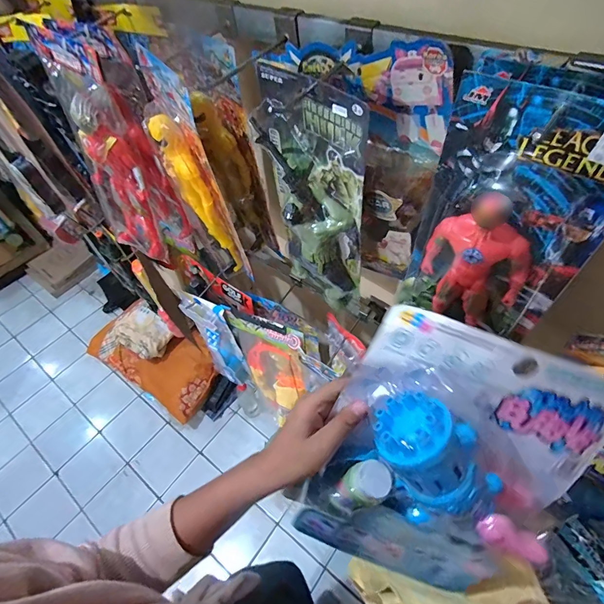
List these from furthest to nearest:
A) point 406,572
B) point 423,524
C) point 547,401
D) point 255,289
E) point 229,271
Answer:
1. point 255,289
2. point 229,271
3. point 406,572
4. point 423,524
5. point 547,401

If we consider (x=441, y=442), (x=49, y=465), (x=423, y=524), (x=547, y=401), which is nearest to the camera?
(x=441, y=442)

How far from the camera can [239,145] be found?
537 millimetres

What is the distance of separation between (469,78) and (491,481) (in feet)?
1.05

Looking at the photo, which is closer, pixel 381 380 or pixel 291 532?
pixel 381 380

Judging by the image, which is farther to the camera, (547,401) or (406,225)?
(406,225)

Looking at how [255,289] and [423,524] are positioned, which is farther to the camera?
[255,289]

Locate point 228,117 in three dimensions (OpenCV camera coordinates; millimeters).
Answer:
(-104, -260, 516)

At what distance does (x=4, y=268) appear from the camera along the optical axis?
1.94m

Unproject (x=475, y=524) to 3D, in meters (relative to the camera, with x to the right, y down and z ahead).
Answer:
(0.145, 0.186, 0.305)

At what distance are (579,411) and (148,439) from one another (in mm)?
1479

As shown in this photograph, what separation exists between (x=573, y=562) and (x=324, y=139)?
75.1 cm

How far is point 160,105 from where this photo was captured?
506mm

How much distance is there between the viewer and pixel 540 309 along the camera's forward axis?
0.36 metres

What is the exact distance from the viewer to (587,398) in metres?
0.30

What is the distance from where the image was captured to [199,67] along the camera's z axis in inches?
19.62

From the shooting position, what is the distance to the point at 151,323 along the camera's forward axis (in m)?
1.46

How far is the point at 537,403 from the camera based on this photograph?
0.981 ft

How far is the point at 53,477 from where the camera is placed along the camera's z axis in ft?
4.47

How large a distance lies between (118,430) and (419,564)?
140.9 cm

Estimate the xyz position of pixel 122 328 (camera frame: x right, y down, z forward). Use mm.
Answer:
(-730, 106, 1488)

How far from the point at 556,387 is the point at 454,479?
0.363 ft

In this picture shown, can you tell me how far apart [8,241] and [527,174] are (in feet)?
7.78
